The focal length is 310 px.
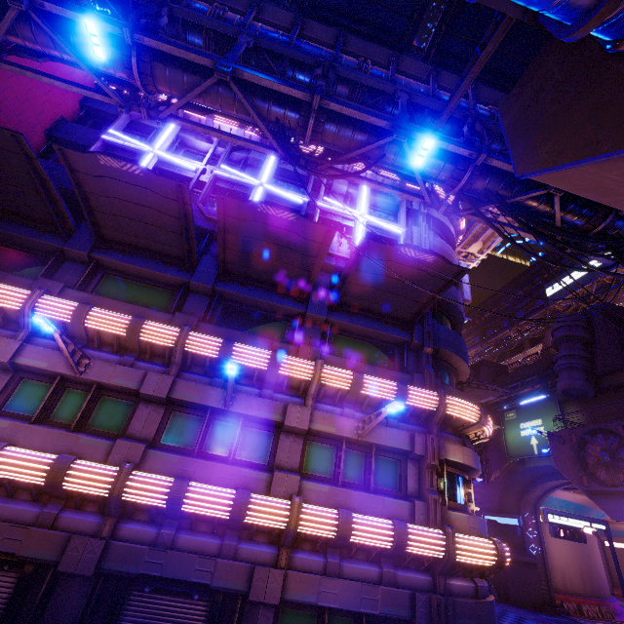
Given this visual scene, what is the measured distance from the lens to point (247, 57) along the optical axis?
10281mm

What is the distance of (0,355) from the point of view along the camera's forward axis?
32.9 feet

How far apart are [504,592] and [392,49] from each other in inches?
1814

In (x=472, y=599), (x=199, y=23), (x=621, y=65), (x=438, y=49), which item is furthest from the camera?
(x=438, y=49)

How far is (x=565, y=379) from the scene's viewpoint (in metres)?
28.1

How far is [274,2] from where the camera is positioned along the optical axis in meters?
10.6

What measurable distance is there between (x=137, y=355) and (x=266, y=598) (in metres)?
8.64

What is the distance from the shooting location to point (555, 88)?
5.79m

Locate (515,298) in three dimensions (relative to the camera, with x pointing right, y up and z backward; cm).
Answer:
(3948, 256, -6059)

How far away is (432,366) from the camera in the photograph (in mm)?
14367

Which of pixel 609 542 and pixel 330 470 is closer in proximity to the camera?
pixel 330 470

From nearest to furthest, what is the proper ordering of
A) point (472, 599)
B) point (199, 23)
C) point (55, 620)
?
1. point (55, 620)
2. point (199, 23)
3. point (472, 599)

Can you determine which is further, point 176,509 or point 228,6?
point 228,6

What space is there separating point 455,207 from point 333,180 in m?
9.25

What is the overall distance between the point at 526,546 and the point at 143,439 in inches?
1689

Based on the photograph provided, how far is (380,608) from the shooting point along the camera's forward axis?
9.23 meters

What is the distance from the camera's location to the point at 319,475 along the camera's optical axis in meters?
11.2

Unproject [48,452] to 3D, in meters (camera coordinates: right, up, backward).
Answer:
(-7.78, -4.16, -9.20)

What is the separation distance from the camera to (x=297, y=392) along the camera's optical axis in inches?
483

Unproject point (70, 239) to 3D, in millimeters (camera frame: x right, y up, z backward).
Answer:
(-9710, 2923, -12555)

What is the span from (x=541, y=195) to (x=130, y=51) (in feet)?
41.9

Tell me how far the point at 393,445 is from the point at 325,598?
500 cm
